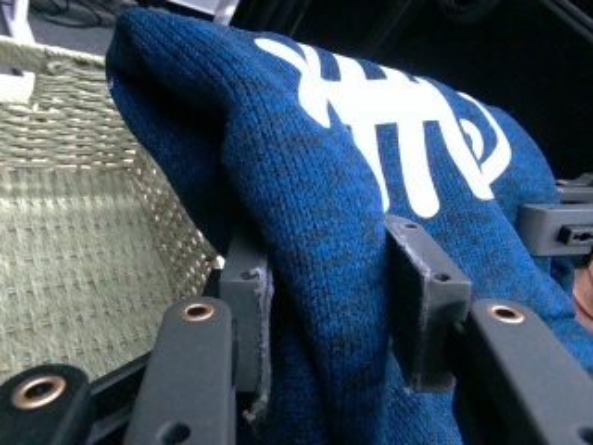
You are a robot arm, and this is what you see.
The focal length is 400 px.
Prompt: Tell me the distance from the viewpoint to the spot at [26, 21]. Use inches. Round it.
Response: 57 inches.

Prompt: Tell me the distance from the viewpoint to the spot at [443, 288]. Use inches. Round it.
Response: 3 inches.

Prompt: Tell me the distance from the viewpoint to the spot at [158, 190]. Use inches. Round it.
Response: 13 inches.

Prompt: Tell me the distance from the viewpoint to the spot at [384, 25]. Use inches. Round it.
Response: 60 inches.

